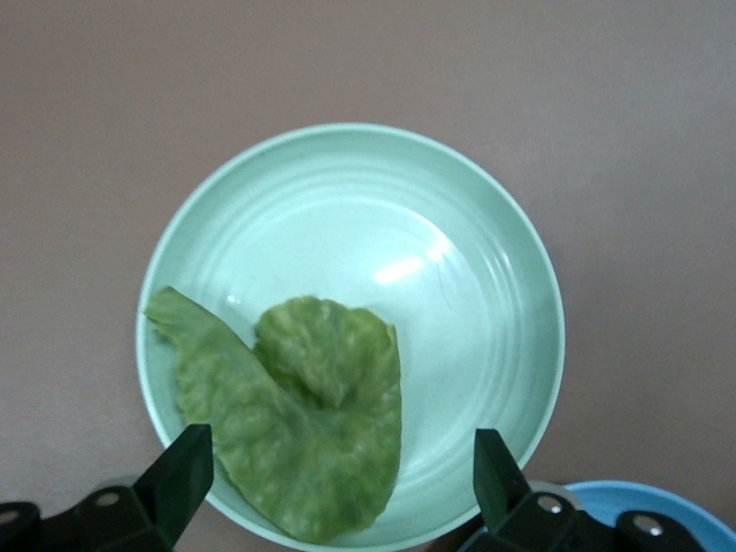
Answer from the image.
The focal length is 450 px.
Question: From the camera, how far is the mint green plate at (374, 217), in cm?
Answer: I'd say 24.8 centimeters.

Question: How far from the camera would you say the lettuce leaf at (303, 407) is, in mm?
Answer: Somewhere near 220 millimeters.

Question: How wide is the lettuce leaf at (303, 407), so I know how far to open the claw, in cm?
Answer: Somewhere near 10.4 centimeters.

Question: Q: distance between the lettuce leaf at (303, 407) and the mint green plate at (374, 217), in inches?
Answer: Looks like 4.2 inches.

